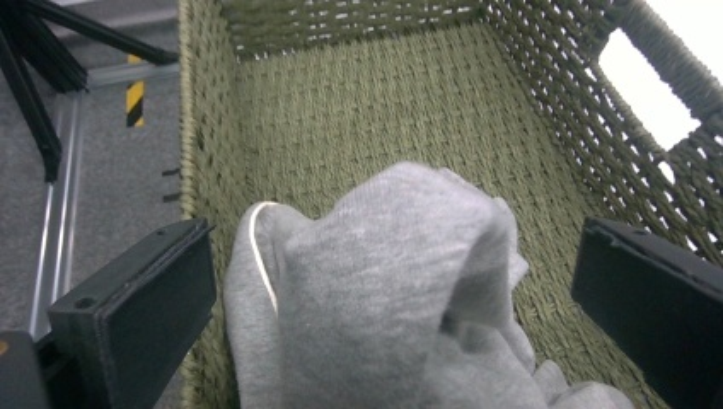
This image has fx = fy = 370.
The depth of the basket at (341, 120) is 31 cm.
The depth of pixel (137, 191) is 105 cm.
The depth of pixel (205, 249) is 9 cm.
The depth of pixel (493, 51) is 35 cm.
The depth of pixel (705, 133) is 19 cm.
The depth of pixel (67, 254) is 97 cm.
